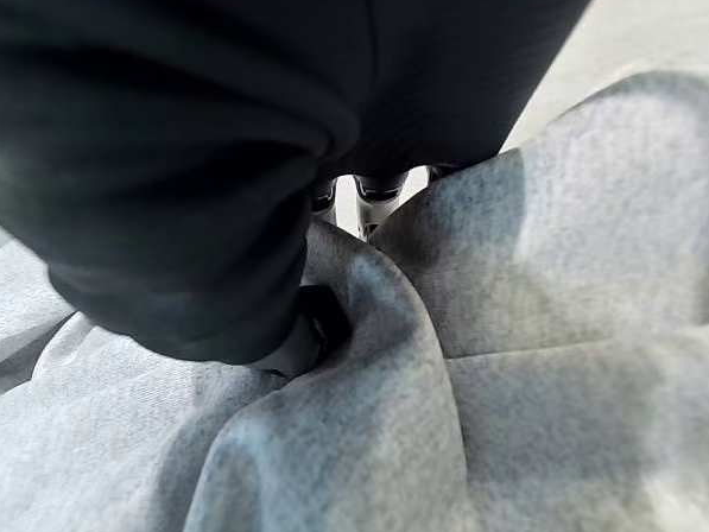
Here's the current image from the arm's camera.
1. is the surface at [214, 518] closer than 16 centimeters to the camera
Yes.
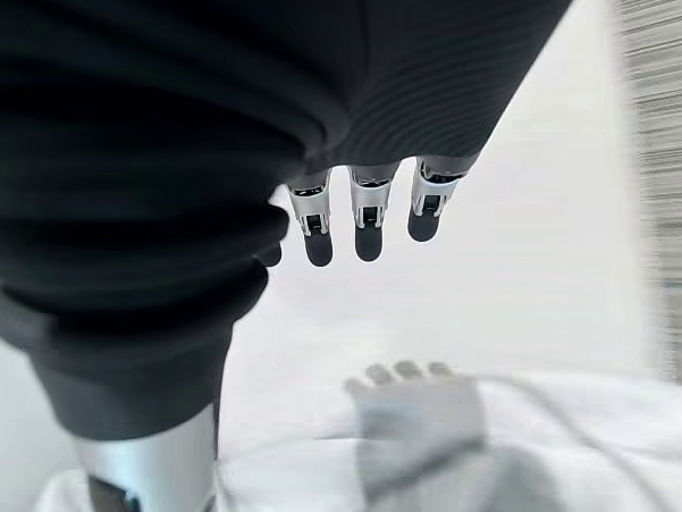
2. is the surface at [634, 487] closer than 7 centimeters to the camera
No.
